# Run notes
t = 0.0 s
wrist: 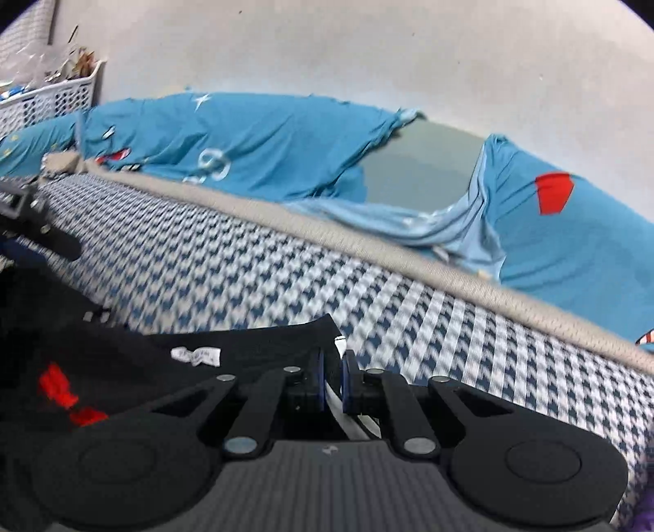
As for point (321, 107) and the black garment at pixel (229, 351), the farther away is point (321, 107).
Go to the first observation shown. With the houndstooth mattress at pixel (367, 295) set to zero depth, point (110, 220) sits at 8.0 cm.
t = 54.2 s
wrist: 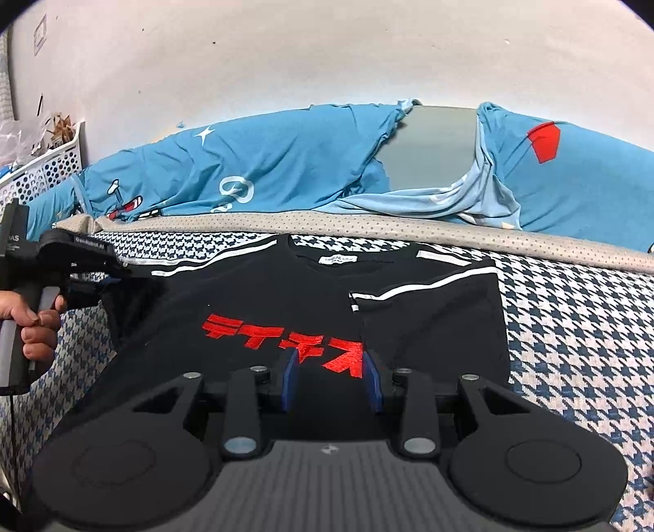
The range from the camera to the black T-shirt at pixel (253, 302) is 31.2 cm.
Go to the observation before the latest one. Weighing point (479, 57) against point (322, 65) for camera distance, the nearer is point (479, 57).
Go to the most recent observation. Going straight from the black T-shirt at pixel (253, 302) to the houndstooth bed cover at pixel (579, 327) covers 34.1 cm.
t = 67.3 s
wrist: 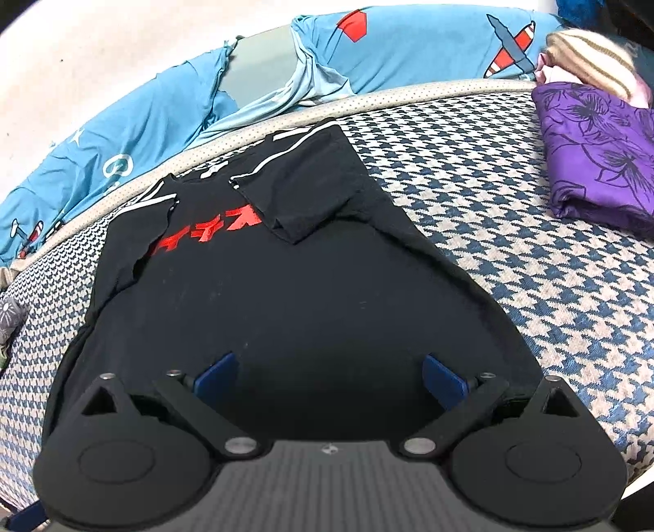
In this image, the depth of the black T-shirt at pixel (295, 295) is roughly 22.9 cm.
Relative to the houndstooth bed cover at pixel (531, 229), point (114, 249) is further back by 11.2 cm.
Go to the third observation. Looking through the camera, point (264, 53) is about 38.0 cm away.
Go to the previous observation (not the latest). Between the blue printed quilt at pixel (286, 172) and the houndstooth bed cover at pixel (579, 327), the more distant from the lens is the blue printed quilt.
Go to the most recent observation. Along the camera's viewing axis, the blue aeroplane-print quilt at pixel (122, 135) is 41.0 cm out.
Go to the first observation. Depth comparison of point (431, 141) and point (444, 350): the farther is point (431, 141).
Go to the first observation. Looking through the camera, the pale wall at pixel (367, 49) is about 35.7 cm away.
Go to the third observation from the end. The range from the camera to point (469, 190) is 30.8 cm.
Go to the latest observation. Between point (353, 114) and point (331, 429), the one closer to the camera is point (331, 429).
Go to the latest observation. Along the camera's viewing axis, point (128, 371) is 21.7 cm out.
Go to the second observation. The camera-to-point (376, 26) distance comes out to 35.1 cm.
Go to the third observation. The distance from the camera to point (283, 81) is 40.8 cm.
